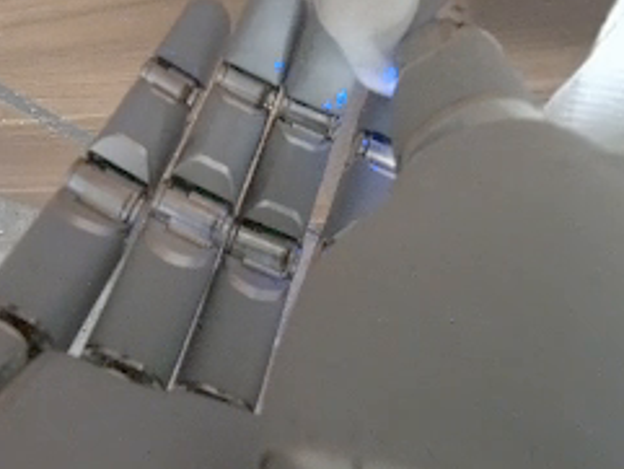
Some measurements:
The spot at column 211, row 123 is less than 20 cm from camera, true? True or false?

true

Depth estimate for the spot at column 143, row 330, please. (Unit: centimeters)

9.7 cm

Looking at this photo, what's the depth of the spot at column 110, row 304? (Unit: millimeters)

97 mm

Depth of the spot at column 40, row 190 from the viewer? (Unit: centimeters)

54.9 cm

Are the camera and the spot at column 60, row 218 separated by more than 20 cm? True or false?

false

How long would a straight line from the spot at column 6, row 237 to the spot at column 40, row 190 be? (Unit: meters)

0.097 m

